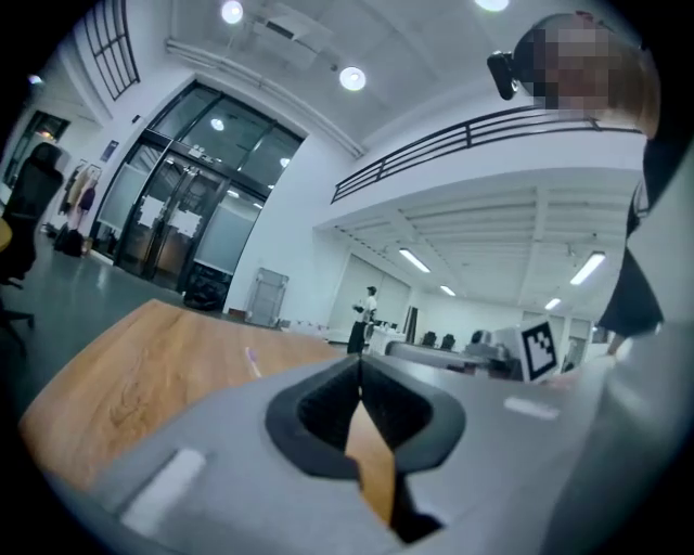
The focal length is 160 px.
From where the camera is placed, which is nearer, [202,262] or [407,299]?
[202,262]

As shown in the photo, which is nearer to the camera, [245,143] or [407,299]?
[245,143]

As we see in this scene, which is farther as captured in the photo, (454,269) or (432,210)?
(454,269)

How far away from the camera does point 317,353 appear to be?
78.6cm

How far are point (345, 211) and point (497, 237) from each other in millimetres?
2439

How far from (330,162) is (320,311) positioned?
363.0 cm

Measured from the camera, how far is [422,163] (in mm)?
1671

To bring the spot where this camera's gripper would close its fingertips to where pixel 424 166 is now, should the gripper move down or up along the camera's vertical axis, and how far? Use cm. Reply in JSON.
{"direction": "up", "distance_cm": 131.7}

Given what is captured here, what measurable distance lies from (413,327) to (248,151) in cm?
702.1

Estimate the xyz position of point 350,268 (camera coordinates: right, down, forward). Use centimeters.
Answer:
(-1.0, -18.0, 433.7)

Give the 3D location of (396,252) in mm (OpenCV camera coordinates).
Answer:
(1114, -570, 3948)

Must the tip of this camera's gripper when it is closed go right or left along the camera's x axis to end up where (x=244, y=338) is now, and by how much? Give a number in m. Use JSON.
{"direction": "left", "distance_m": 0.494}

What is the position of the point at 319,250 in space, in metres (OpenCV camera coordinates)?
(-0.707, -0.537, 3.578)

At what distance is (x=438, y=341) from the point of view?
208.66 inches

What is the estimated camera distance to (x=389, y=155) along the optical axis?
96.78 inches

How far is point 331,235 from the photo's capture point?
3723 millimetres

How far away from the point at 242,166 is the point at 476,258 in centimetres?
512.6

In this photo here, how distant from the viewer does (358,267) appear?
14.739 ft

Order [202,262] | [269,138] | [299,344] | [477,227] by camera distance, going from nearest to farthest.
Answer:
[299,344]
[477,227]
[202,262]
[269,138]

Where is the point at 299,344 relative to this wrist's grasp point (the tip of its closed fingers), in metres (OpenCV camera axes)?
(-0.293, 0.331, 0.738)

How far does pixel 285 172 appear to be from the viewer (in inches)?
118.61

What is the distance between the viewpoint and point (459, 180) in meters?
1.22

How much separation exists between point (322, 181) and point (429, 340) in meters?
6.08

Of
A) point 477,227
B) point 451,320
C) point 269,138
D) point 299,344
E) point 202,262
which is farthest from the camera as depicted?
point 451,320

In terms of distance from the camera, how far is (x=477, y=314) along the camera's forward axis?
4641 mm

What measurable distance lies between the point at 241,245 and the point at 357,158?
3.58 meters

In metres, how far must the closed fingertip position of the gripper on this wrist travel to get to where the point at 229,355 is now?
0.61
